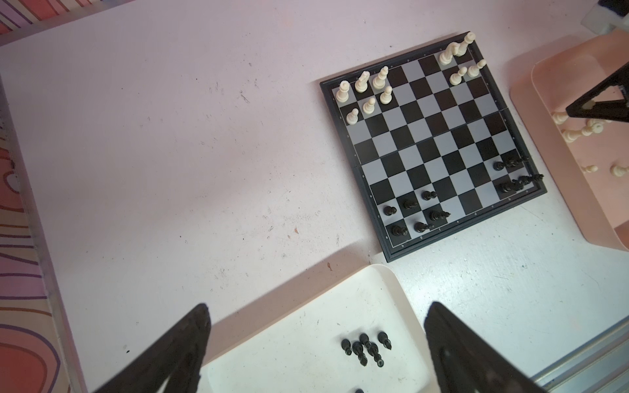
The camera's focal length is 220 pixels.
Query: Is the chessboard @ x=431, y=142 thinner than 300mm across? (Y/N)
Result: Y
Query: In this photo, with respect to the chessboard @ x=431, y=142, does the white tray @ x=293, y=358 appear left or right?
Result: left
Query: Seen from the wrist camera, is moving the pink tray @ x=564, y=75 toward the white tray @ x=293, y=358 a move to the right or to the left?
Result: left
